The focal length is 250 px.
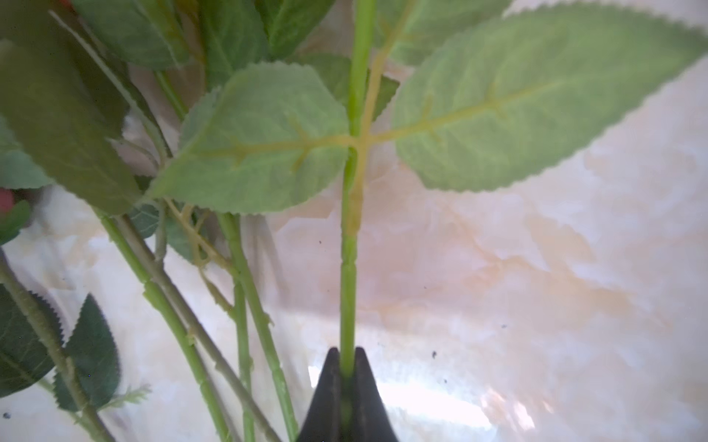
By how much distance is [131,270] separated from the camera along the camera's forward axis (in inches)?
5.16

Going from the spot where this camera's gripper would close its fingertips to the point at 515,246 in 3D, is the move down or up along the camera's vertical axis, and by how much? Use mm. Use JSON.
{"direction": "up", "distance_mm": 41}

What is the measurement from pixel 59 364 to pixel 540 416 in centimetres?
23.1

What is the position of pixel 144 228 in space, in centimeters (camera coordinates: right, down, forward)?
(-9.6, 0.3, 11.9)

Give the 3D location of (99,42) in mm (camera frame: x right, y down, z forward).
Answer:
(-93, -64, 94)

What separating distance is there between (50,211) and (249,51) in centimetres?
14.5

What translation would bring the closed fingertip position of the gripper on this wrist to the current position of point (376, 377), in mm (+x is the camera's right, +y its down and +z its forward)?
(16, 17, 21)

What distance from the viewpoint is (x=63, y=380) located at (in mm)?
132

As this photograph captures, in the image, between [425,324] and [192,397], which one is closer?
[425,324]

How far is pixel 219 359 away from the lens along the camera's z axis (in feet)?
0.40

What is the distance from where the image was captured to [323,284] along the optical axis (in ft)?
0.38

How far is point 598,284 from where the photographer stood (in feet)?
0.32

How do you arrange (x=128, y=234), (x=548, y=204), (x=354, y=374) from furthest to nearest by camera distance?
(x=128, y=234) → (x=548, y=204) → (x=354, y=374)

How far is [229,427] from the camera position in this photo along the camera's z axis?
13.0 centimetres

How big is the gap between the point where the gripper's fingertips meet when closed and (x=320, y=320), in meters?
0.03

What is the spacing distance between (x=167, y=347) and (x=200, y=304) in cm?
3.2

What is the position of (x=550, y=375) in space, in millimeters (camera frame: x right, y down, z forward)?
(86, 60, 104)

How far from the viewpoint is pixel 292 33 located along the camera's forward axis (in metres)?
0.09

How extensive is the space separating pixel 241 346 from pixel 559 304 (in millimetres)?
141

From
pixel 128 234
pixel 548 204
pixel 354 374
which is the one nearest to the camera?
pixel 354 374

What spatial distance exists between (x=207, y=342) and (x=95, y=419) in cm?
7.6

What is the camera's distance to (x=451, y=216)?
10.5cm

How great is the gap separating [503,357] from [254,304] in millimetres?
111

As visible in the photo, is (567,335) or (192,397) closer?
(567,335)

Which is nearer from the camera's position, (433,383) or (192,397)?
(433,383)

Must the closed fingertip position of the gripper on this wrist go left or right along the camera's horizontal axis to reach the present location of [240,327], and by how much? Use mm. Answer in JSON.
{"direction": "left", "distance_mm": 49}

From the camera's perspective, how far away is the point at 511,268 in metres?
0.10
